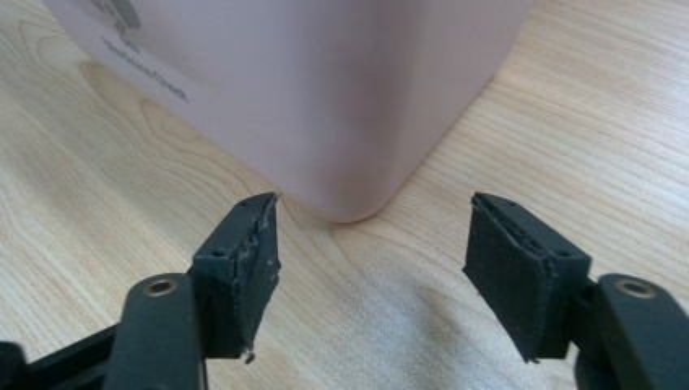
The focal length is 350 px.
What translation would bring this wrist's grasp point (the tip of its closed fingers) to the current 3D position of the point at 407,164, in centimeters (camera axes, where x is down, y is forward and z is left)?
(-1.8, 2.3, -1.5)

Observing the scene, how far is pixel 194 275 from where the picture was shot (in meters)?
0.066

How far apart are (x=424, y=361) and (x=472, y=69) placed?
0.107 m

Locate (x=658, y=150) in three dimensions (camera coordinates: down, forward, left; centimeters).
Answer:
(-2.0, 16.0, -14.4)

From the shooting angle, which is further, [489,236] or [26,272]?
[26,272]

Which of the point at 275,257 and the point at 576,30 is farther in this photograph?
the point at 576,30

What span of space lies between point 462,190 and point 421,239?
30 millimetres

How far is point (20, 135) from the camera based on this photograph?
174mm

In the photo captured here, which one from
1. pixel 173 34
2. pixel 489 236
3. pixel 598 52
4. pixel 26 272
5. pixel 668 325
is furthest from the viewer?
pixel 598 52

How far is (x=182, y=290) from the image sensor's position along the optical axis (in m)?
0.062

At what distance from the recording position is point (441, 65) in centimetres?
10.8

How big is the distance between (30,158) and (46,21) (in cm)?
12.3

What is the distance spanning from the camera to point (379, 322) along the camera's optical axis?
12.3 cm

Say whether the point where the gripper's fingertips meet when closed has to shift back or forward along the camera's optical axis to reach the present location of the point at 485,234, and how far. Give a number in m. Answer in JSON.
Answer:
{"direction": "back", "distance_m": 0.022}

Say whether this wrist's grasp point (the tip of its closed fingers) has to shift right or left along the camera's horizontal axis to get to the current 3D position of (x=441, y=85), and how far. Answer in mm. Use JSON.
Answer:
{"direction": "right", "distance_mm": 24}

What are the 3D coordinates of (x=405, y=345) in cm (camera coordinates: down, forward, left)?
(5.1, 11.8, -2.1)

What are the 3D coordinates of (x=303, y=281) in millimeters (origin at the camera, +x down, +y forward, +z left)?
(33, 132, 15)

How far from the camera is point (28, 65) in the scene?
0.204m

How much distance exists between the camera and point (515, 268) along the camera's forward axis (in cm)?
7.7

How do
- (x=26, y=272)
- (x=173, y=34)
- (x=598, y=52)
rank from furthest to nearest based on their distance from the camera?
(x=598, y=52)
(x=26, y=272)
(x=173, y=34)

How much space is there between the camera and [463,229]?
0.463ft

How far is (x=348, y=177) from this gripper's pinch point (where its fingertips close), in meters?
0.014

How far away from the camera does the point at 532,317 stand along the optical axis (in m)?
0.072

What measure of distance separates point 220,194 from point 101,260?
51 millimetres

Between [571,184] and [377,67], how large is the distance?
11.6 cm

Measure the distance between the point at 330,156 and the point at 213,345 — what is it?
0.060 m

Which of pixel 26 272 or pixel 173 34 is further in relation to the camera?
pixel 26 272
